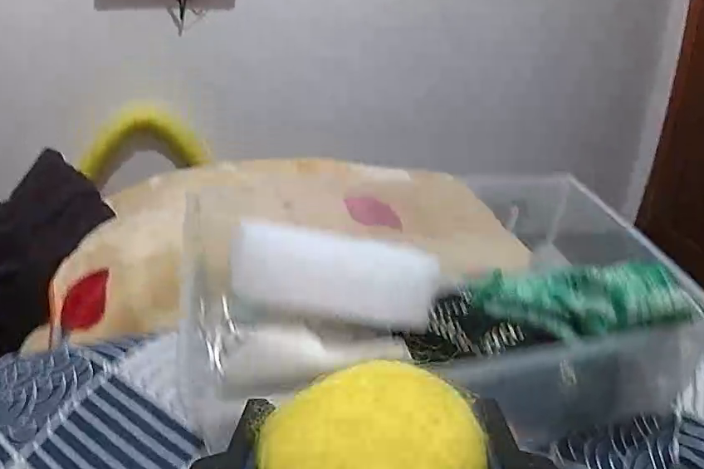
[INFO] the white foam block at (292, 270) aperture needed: 3.0 cm
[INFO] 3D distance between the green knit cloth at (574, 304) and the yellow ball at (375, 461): 17.3 cm
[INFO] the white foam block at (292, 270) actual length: 7.5 cm
